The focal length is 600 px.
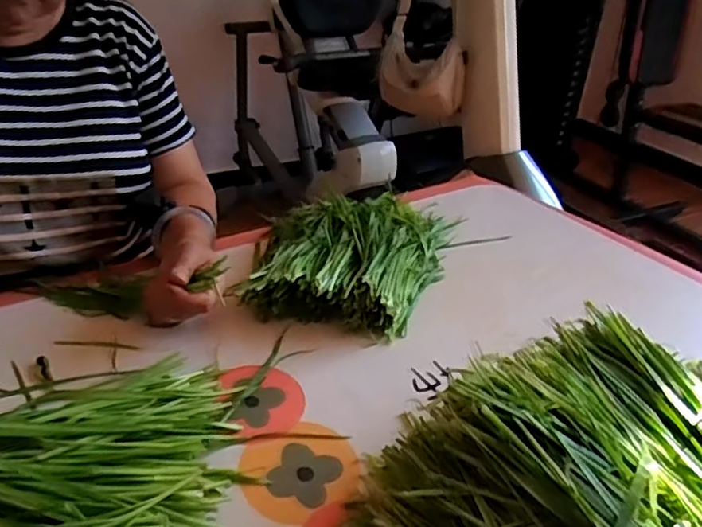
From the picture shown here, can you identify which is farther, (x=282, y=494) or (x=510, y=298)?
(x=510, y=298)

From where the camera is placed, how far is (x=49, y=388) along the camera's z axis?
563 mm

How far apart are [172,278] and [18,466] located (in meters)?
0.223

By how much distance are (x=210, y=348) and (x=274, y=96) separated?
1945mm

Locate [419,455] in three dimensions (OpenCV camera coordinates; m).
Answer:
(0.048, 0.136, 0.425)

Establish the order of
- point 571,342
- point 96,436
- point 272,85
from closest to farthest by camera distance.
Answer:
point 96,436 → point 571,342 → point 272,85

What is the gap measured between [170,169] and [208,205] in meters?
0.072

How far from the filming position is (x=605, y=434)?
1.365 feet

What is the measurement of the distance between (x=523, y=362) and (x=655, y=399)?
0.344 ft

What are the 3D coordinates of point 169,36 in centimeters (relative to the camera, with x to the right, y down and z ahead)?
(-80.2, -100.2, 263.8)

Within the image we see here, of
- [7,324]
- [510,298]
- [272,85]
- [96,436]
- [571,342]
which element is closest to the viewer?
[96,436]

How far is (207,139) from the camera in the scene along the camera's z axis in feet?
9.152

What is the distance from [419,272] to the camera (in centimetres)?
71.4

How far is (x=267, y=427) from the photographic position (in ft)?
1.729

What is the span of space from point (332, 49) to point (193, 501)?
1.874 m

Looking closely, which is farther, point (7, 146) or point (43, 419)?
point (7, 146)

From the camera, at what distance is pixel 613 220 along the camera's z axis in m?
2.559

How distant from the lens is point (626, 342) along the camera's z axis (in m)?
0.514

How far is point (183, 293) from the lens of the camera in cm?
57.7

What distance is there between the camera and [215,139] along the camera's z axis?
2.792m

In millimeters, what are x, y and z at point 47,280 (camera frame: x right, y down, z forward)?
(-359, 20, 707)

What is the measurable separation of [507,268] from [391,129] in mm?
2119

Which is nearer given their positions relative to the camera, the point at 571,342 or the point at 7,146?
the point at 571,342
